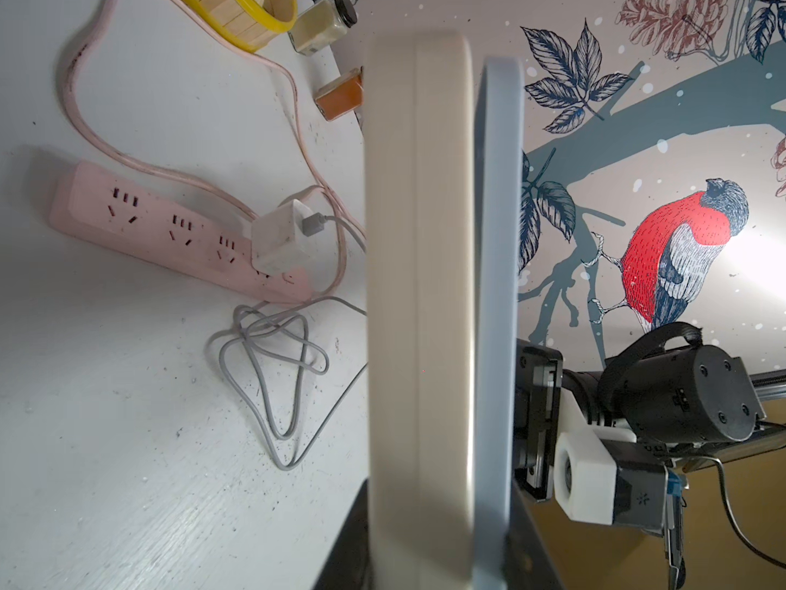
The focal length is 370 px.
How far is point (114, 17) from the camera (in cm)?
32.6
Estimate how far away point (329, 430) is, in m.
0.444
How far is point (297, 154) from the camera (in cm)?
53.3
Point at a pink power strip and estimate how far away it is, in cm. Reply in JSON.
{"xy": [105, 209], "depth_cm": 25.3}
